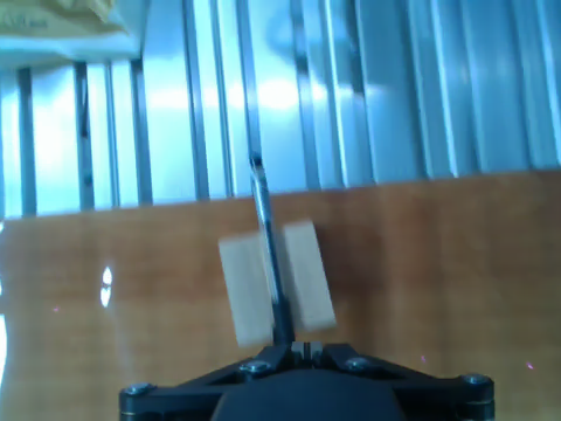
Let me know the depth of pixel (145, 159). 0.385 metres.
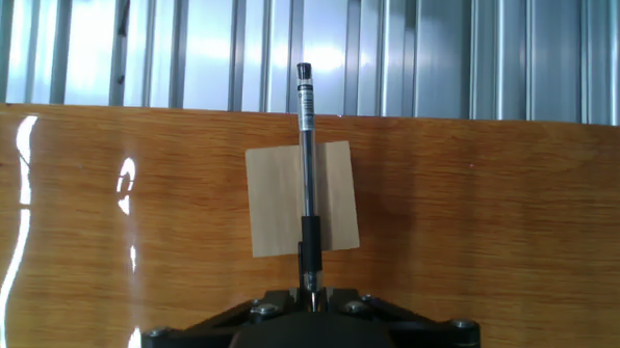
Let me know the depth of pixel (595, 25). 0.324 metres.
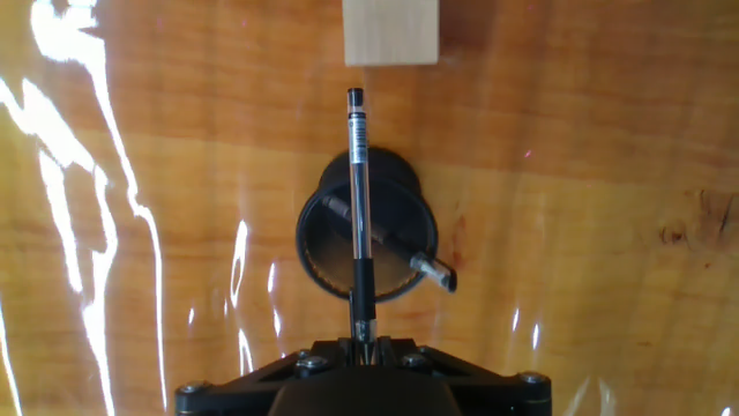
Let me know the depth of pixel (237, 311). 0.452 metres.
